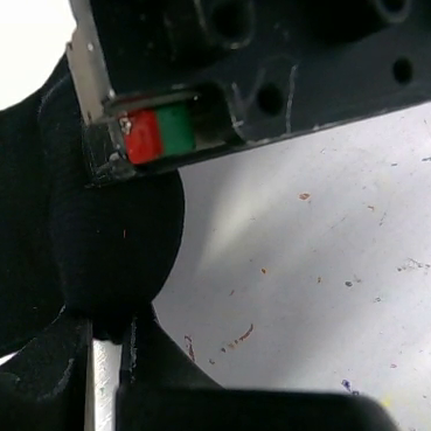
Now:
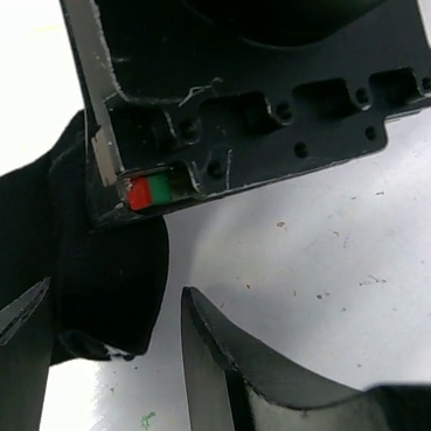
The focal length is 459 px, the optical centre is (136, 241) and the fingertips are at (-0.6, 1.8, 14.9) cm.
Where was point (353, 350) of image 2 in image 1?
[387, 348]
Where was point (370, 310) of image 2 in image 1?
[410, 300]
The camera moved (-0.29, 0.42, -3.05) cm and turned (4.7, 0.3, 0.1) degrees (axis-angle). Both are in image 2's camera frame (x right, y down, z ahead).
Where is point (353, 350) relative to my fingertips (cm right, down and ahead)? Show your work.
Match in image 1: (387, 348)
Lens distortion: small
Without the rotation = (387, 348) rotated by (-4.7, -0.3, -0.1) degrees = (390, 388)
Parallax in y = 388 - 350 = 38 px
Pixels from centre = 388 - 241 = 147 px
Depth = (focal length * move down - pixels from centre * move ahead) / parallax = (459 * 0.42 - 147 * (-3.05)) / 38 = (192.78 - (-448.35)) / 38 = 641.13 / 38 = 16.9 cm
Right of the camera = (x - centre x) * depth / focal length = (353 - 136) * 16.9 / 459 = 8.0 cm
Down from the camera = (y - centre y) * depth / focal length = (350 - 241) * 16.9 / 459 = 4.0 cm
Offset = (right, down, depth) - fingertips = (8.0, 4.0, 16.9) - (-0.6, 1.8, 14.9) = (8.6, 2.2, 2.0) cm
Between the fingers? no
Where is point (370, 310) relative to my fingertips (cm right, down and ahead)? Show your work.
Match in image 1: (410, 300)
Lens distortion: small
Without the rotation = (410, 300) rotated by (-4.7, -0.3, -0.1) degrees = (411, 338)
Parallax in x = 411 - 370 = 41 px
Pixels from centre = 411 - 136 = 275 px
Depth = (focal length * move right - pixels from centre * move ahead) / parallax = (459 * (-0.29) - 275 * (-3.05)) / 41 = (-133.11 - (-838.75)) / 41 = 705.64 / 41 = 17.2 cm
Right of the camera = (x - centre x) * depth / focal length = (370 - 136) * 17.2 / 459 = 8.8 cm
Down from the camera = (y - centre y) * depth / focal length = (310 - 241) * 17.2 / 459 = 2.6 cm
Offset = (right, down, depth) - fingertips = (8.8, 2.6, 17.2) - (-0.6, 1.8, 14.9) = (9.4, 0.8, 2.3) cm
Between the fingers? no
